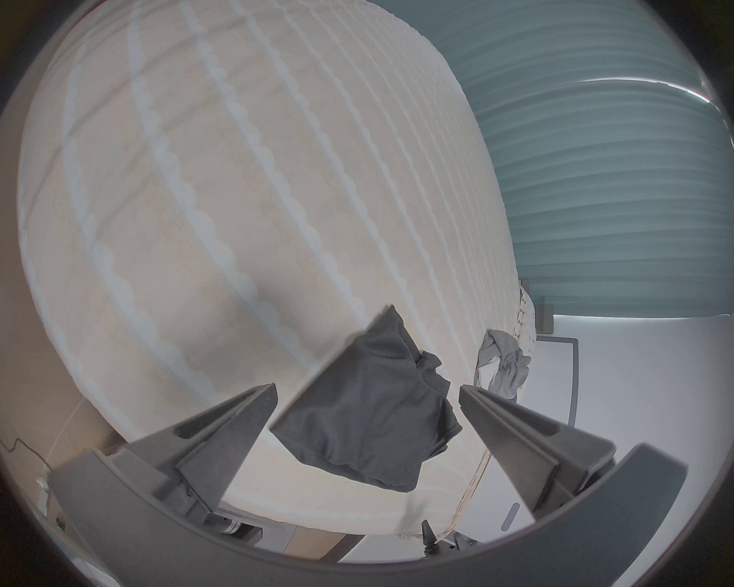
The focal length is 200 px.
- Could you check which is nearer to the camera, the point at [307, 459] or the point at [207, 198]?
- the point at [207, 198]
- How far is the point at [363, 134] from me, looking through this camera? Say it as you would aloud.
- twenty-two centimetres
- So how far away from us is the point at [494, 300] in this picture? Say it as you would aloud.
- sixty-three centimetres
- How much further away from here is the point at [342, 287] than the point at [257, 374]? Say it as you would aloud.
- six centimetres
